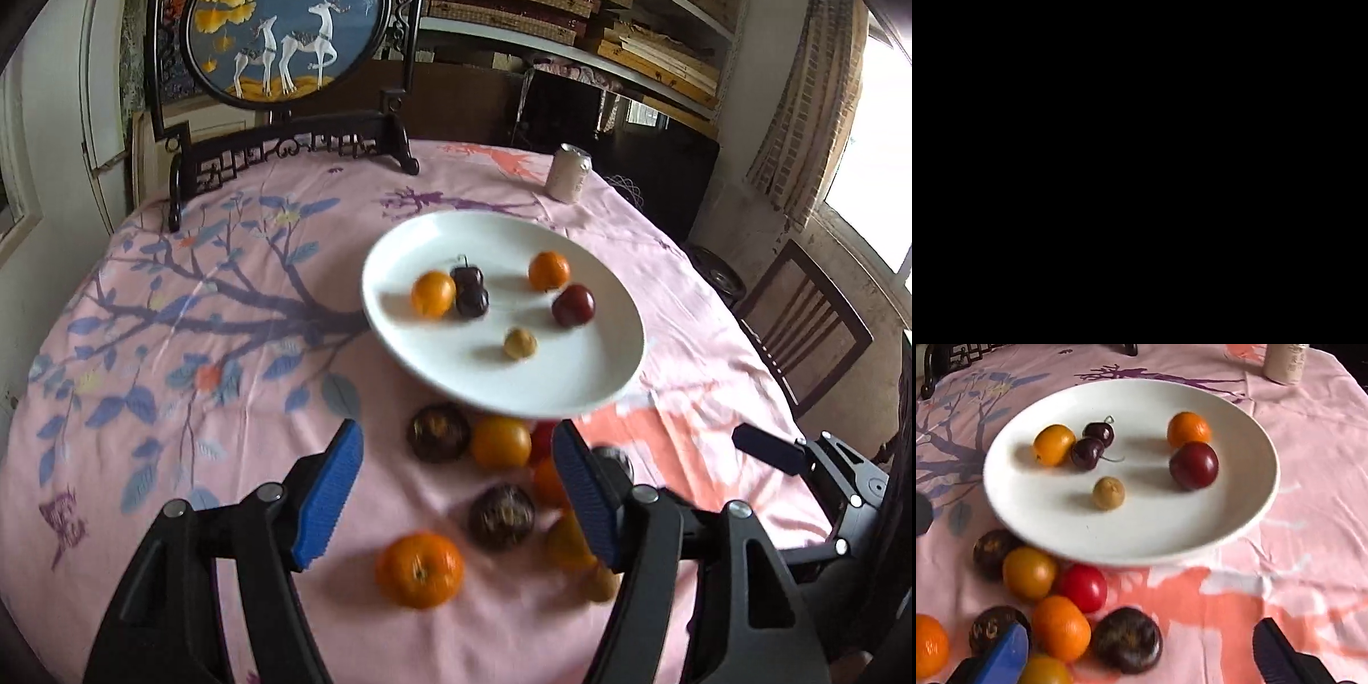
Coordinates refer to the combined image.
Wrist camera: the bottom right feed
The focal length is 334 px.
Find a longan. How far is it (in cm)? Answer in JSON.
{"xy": [1107, 493], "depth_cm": 24.4}
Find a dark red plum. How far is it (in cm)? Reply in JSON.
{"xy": [1193, 466], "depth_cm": 25.4}
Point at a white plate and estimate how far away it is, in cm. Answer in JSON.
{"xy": [1049, 517], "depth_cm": 25.6}
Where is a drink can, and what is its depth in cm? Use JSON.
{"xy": [1286, 353], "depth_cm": 40.6}
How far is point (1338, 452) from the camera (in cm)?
32.4
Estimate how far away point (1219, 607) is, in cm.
21.3
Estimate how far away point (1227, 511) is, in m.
0.255
